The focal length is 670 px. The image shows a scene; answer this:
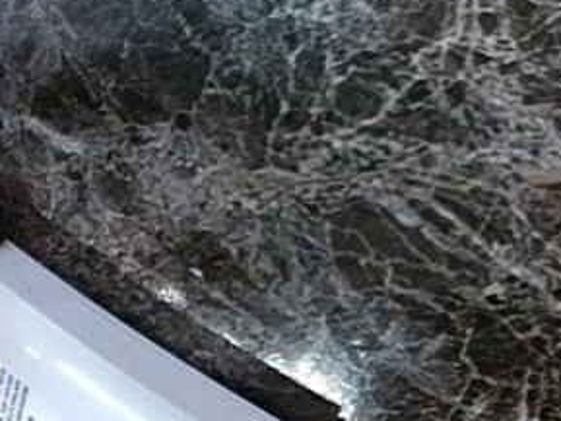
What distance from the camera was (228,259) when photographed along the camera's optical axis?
122 millimetres

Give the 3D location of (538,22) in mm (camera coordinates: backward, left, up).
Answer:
(-98, -41, 30)

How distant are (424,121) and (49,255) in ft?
0.27

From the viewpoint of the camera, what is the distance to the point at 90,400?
4.55 inches

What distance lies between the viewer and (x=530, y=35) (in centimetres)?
9.9

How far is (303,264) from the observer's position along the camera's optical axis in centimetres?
11.6

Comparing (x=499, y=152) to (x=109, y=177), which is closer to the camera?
(x=499, y=152)

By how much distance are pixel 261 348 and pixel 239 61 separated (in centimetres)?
5.2

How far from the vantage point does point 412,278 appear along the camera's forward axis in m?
0.11

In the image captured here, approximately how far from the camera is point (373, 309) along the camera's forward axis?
11.3cm

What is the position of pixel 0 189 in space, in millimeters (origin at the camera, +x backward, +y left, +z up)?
(-140, 62, 4)

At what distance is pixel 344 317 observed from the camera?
115 mm

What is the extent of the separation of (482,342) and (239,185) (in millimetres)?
50

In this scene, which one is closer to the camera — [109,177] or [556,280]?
[556,280]

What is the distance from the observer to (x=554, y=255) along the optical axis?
0.10 metres

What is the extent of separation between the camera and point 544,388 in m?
0.10

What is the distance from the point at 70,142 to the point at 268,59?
4.6 centimetres

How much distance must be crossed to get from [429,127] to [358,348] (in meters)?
0.04

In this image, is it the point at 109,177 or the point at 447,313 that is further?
the point at 109,177

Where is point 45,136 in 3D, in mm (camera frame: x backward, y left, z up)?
(-134, 50, 15)
